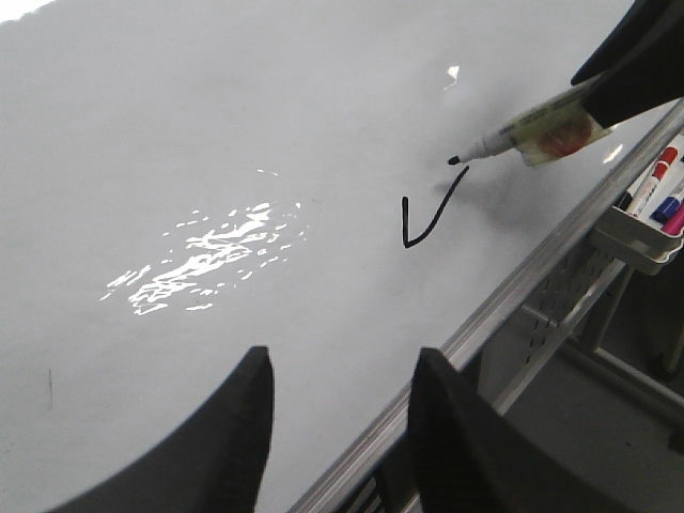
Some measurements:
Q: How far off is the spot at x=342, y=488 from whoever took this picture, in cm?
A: That's 28.7 cm.
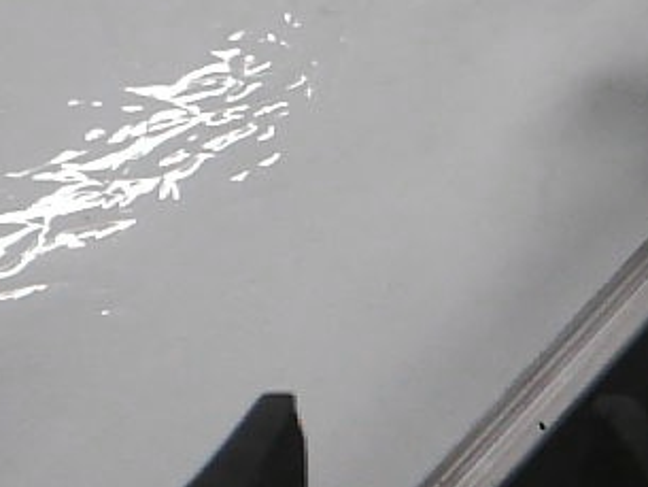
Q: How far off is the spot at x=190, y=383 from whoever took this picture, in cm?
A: That's 27.6 cm.
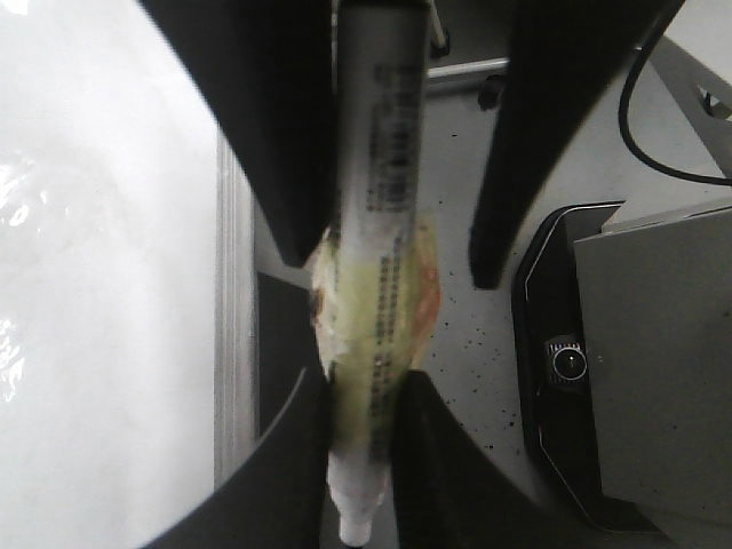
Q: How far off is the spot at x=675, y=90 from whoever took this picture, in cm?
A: That's 40.9 cm.
